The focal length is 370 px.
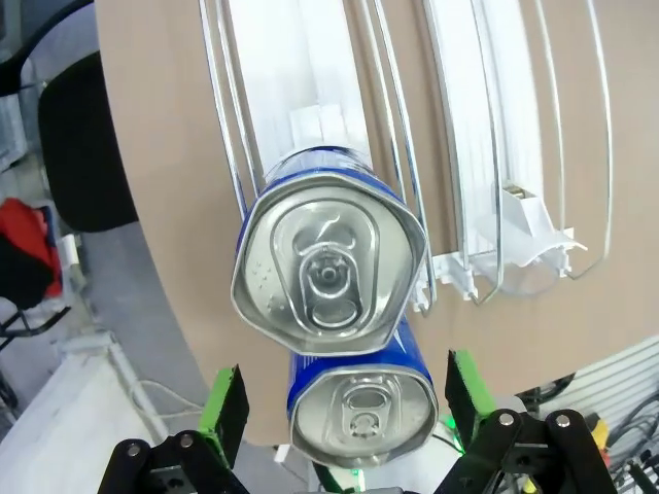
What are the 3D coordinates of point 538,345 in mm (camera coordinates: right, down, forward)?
(177, 69, 290)

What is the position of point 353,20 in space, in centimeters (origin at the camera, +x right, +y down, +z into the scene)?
(1.0, -14.6, 18.7)

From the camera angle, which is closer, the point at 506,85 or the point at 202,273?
the point at 506,85

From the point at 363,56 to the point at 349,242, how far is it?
0.157 meters

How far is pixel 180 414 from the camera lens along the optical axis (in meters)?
1.439

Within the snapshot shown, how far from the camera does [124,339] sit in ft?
4.275

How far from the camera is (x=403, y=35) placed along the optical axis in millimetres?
191

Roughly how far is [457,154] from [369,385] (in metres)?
0.161

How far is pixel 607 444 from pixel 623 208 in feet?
2.087

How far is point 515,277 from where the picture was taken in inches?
10.26

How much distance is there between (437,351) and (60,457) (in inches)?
51.55

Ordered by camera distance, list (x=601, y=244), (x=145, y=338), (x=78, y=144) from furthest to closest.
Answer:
(x=145, y=338) > (x=78, y=144) > (x=601, y=244)

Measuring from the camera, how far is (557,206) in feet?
0.787

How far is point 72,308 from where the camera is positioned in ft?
4.071

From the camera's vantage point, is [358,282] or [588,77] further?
[588,77]

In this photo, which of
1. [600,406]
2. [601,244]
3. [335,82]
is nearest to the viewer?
[335,82]

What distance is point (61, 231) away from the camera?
1020 mm

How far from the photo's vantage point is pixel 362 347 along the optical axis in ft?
0.344

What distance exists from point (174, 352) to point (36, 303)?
1.877 ft

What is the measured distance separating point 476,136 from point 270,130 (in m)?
0.126

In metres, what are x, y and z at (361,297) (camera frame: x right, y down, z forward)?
(0.007, 0.008, 0.100)

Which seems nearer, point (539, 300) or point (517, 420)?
point (517, 420)

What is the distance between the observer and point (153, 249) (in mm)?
238
